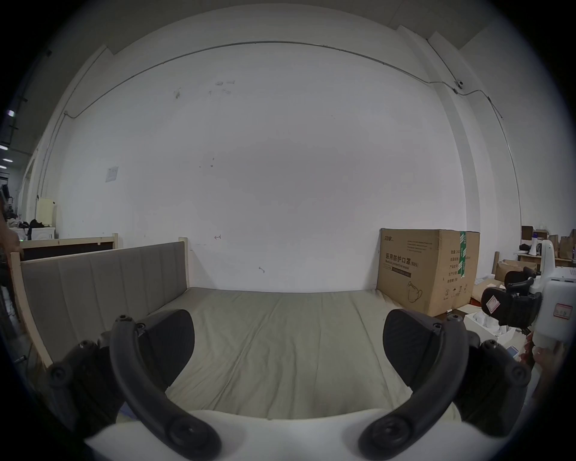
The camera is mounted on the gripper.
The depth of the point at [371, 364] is 42 centimetres.
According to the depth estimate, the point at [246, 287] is 120 centimetres from the camera.
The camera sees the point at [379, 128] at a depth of 122 centimetres.
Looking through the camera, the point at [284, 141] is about 120 centimetres away.
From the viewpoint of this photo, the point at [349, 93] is 121 centimetres away.
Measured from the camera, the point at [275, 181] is 120 centimetres away.
